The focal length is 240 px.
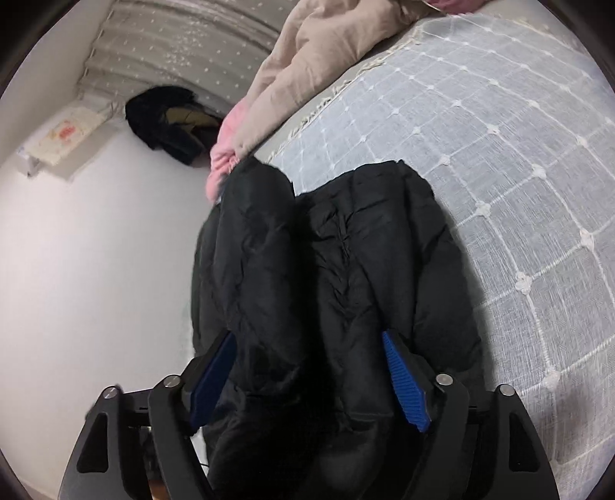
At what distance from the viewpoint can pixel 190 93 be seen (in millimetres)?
1554

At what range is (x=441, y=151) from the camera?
7.29 inches

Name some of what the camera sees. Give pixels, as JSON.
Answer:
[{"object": "white floor", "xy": [96, 250]}, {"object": "jacket", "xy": [331, 269]}]

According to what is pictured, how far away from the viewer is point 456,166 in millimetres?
167

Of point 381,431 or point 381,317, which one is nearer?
point 381,431

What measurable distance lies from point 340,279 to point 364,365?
2.26 inches

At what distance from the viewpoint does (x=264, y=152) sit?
2.186 ft

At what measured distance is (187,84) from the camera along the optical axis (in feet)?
4.892

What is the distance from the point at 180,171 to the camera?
1762 millimetres

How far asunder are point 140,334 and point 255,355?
132.6cm

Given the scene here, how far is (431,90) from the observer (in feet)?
0.706

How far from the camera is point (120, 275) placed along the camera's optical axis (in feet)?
3.588

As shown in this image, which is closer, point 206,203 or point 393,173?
point 393,173

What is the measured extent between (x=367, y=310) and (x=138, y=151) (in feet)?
7.631

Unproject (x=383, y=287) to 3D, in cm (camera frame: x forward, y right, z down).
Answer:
(13.0, 4.3, 1.1)

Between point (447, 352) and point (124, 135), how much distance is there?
2.572 m

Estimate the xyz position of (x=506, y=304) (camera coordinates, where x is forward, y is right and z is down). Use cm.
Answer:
(10.9, 12.5, 2.3)

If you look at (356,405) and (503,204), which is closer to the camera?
(356,405)
